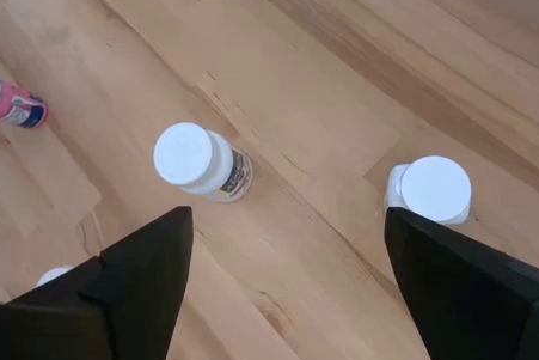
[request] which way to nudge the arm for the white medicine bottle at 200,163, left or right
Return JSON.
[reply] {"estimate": "left"}
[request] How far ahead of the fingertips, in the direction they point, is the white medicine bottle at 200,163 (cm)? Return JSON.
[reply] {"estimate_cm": 14.4}
